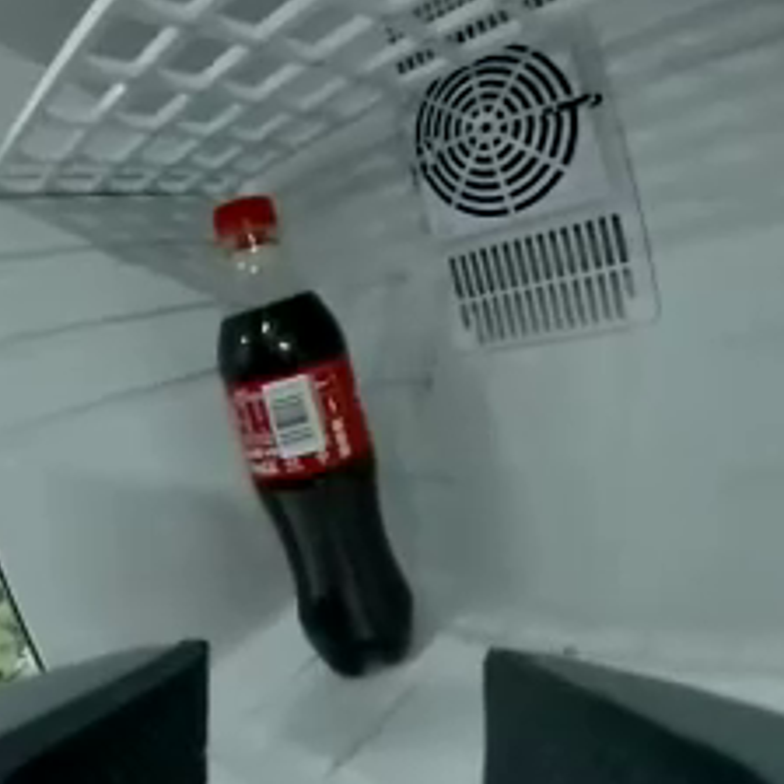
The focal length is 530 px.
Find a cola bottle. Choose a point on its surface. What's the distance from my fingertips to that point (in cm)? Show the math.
Where the fingertips would meet: at (326, 651), depth ≈ 10.7 cm
Cola bottle: at (313, 484), depth ≈ 23.5 cm
Forward = object depth - fingertip depth = 23.5 - 10.7 = 12.8 cm
Right of the fingertips ≈ -1.4 cm
Down from the fingertips ≈ -1.6 cm
Distance = √(forward² + right² + down²) = √(12.8² + (-1.4)² + (-1.6)²) = 13.0 cm
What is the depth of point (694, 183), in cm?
18.9
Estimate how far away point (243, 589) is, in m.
0.31
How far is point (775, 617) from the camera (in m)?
0.20
